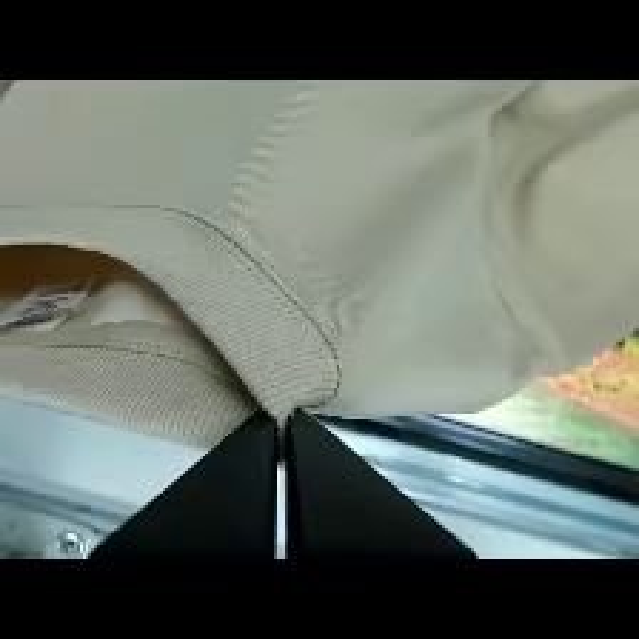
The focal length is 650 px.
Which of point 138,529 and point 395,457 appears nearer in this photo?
point 138,529

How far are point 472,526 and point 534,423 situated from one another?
91 mm

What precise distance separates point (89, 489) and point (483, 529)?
11.99 inches

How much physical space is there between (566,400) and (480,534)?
0.391 feet

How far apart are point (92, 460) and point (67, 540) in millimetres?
63

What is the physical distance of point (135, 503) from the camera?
0.51 metres

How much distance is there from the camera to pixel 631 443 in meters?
0.47

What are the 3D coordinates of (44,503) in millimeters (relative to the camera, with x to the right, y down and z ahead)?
(-183, 117, 512)

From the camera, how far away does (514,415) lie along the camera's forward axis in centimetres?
47.4

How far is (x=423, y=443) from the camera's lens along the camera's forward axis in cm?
48.4

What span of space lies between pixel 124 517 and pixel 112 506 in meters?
0.01

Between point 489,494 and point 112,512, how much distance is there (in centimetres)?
28.9

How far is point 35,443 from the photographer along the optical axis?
51.8 cm

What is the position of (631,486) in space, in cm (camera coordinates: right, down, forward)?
(25.7, 9.6, 47.7)

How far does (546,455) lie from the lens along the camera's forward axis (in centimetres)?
47.9

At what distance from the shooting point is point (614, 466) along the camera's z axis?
47.6 cm

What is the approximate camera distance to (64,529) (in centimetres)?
50.7

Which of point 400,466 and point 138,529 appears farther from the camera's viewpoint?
point 400,466

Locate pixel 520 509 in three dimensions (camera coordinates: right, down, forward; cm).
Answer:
(18.1, 11.6, 48.8)

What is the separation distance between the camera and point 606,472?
0.48 m
